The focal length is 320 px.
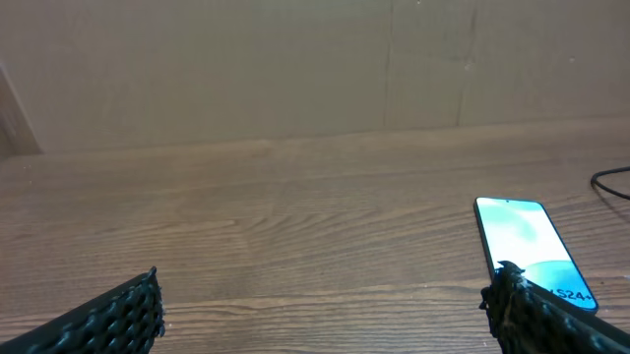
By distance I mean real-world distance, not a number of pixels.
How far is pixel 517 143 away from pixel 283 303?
0.489 m

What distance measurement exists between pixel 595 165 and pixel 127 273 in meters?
0.639

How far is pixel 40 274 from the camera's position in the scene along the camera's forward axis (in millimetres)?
338

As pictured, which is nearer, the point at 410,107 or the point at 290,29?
the point at 290,29

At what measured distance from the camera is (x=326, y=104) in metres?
0.598

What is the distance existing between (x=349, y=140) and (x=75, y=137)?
0.521m

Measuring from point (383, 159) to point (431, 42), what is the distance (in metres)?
0.229

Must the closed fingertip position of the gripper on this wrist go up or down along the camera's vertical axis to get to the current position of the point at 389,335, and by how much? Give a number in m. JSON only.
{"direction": "down", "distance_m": 0.095}

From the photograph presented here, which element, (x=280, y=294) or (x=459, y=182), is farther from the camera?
(x=459, y=182)

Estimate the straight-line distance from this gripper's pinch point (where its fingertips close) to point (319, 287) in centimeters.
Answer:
22.1

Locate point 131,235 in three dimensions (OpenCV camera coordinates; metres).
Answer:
(-0.224, 0.070, 0.387)

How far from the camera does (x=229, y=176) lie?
49.8 centimetres

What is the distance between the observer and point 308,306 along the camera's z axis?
11.28 inches

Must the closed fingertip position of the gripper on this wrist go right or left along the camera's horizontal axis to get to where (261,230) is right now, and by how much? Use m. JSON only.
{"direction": "left", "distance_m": 0.064}

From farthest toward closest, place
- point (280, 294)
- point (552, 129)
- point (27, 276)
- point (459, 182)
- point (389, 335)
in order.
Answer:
point (552, 129)
point (459, 182)
point (27, 276)
point (280, 294)
point (389, 335)

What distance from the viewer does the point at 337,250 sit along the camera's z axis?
0.346 m

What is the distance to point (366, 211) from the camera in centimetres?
40.3

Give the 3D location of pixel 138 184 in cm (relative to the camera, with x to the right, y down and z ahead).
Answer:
(-27.7, 1.1, 49.7)

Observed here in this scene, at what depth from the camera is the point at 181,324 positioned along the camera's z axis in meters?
0.277

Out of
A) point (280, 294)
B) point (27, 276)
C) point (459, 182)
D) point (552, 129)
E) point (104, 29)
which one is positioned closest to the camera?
point (280, 294)

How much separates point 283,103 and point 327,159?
0.147 m

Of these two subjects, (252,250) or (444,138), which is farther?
(444,138)

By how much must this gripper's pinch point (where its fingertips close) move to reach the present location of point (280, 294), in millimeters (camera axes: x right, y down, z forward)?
(-33, 76, 205)

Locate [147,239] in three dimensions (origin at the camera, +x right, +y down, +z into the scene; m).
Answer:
(-0.201, 0.074, 0.379)

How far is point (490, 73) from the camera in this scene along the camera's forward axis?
584 mm

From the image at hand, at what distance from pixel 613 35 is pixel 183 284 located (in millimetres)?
789

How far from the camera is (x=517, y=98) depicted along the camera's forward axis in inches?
24.01
